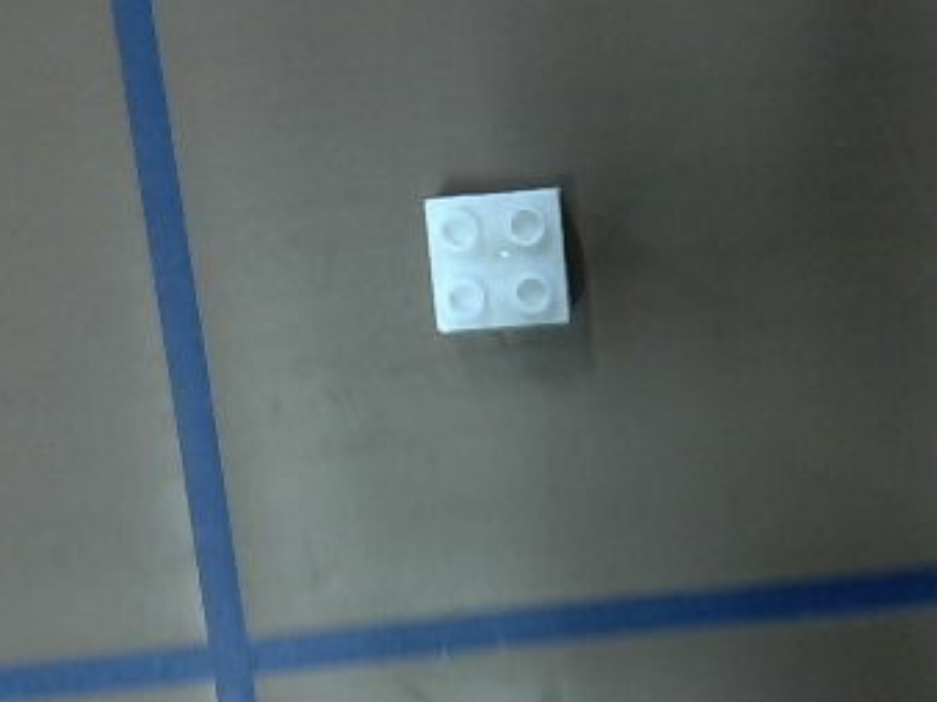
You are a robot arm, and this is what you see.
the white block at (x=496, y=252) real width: 3.1 centimetres.
